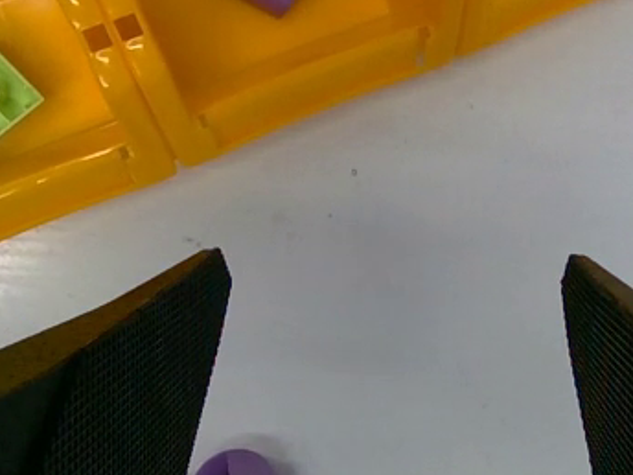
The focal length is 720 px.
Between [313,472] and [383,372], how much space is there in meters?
0.059

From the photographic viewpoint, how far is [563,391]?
0.387m

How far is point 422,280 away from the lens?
0.352 metres

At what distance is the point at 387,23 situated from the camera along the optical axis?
297 mm

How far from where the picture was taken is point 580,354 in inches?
5.20

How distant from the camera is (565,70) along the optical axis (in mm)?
338

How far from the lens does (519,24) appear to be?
11.58 inches

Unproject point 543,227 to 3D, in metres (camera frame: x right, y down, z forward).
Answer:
(0.116, -0.005, 0.358)

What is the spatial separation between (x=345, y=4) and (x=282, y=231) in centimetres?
10.4

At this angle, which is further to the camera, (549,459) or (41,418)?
(549,459)

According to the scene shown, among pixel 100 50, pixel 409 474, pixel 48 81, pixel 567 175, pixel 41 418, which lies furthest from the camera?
pixel 409 474

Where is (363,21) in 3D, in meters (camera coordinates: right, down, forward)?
(0.021, -0.095, 0.312)

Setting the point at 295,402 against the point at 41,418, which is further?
the point at 295,402

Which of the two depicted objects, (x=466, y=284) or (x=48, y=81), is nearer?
(x=48, y=81)

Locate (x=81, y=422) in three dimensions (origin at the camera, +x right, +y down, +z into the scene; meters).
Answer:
(-0.028, 0.022, 0.095)

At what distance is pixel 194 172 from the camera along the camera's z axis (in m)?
0.317

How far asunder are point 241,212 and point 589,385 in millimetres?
220

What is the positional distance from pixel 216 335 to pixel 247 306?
18.8 centimetres

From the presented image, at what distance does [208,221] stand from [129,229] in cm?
3.2

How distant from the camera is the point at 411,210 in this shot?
341 millimetres

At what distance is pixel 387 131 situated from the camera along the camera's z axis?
12.95 inches

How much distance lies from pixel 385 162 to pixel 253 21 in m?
0.087

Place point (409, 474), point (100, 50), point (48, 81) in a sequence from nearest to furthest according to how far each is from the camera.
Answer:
point (100, 50) < point (48, 81) < point (409, 474)
